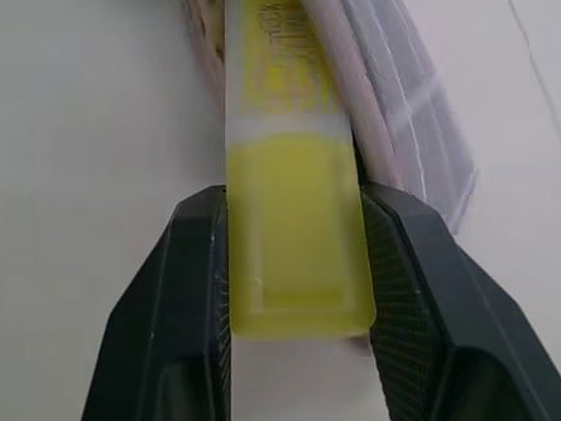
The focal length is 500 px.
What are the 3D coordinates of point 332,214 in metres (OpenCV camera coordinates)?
(0.009, 0.001, 0.089)

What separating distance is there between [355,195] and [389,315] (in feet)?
0.076

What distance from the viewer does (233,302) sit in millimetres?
82

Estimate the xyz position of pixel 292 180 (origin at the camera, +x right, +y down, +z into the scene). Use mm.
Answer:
(2, -6, 91)

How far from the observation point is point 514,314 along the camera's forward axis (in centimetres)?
6.6

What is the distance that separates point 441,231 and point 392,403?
0.088ft

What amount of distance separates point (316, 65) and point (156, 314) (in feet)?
0.203

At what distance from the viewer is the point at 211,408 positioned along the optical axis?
0.064 meters

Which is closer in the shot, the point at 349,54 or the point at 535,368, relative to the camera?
the point at 535,368

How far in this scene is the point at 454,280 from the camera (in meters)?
0.067

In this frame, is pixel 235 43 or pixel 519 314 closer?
pixel 519 314

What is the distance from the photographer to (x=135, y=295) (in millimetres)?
65

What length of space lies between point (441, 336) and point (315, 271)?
0.026 metres

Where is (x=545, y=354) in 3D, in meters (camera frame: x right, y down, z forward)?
(0.032, 0.017, 0.064)

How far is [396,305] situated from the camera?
2.88 inches

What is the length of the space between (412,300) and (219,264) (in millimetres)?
27

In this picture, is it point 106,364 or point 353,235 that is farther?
point 353,235

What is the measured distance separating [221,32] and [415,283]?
0.271ft

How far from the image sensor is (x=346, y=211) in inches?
3.50

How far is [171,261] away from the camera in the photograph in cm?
7.0

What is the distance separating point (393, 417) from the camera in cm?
7.8
